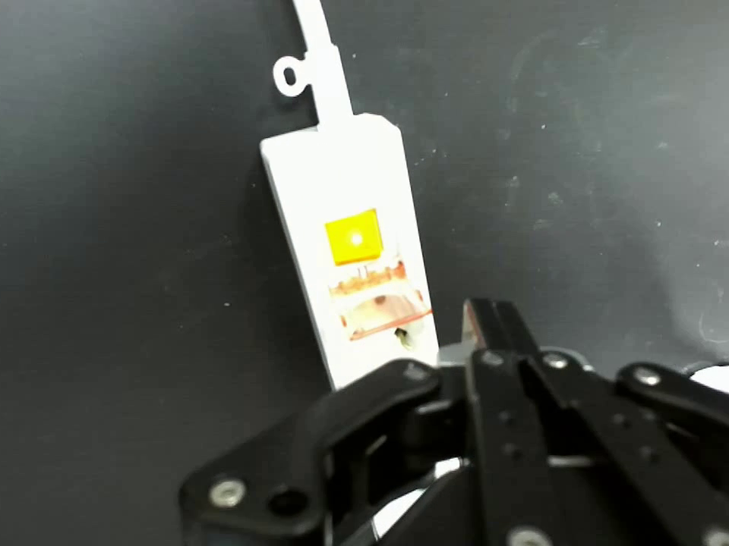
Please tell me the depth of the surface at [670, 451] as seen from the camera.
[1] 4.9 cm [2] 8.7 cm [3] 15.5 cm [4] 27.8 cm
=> 2
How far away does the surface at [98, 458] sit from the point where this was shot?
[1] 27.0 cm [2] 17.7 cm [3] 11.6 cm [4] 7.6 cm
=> 1
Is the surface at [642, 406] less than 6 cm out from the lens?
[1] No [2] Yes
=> 1
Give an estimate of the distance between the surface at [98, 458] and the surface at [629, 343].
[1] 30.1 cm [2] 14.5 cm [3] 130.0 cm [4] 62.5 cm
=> 1
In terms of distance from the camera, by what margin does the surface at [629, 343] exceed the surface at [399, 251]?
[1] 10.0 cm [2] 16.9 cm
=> 1
